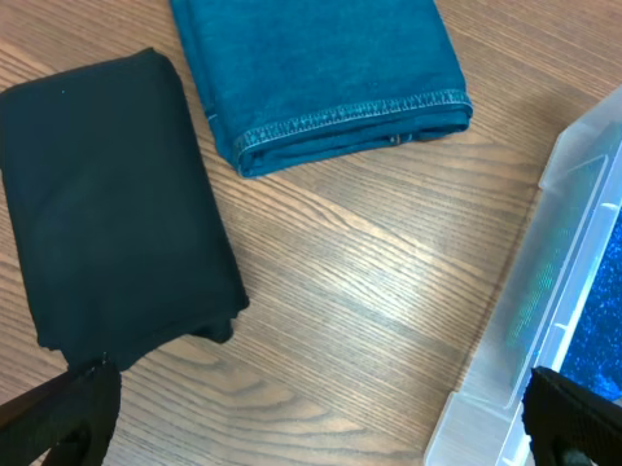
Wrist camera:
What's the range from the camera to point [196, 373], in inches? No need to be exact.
14in
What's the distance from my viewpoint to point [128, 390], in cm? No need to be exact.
34cm
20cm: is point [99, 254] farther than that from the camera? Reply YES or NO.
YES
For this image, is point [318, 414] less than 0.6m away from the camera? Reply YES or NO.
YES
